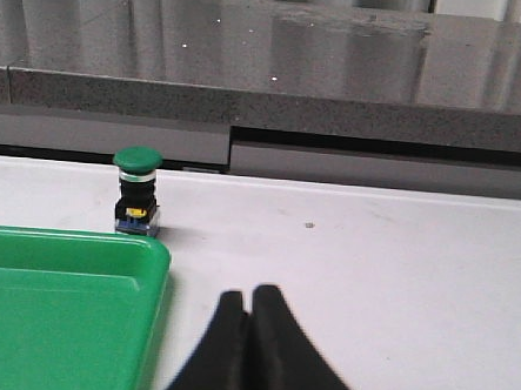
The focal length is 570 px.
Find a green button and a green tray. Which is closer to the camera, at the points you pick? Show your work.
Green button: pixel (133, 159), depth: about 46.6 cm
Green tray: pixel (12, 331), depth: about 38.7 cm
Compare the depths: 38.7 < 46.6
Closer to the camera: green tray
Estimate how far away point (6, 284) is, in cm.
43.2
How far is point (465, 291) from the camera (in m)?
0.464
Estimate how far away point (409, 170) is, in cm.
62.2
